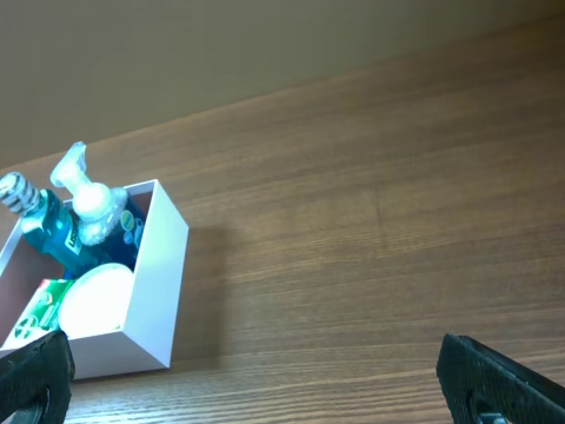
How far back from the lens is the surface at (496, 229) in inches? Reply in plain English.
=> The surface at (496, 229) appears at a camera distance of 15.8 in.
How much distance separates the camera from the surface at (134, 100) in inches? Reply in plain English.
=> The depth at the surface at (134, 100) is 26.7 in.
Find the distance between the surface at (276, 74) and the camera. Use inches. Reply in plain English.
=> The surface at (276, 74) has a depth from the camera of 26.3 in.
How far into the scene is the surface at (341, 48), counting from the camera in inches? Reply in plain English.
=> The image puts the surface at (341, 48) at a depth of 25.3 in.
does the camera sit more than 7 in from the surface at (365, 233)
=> Yes
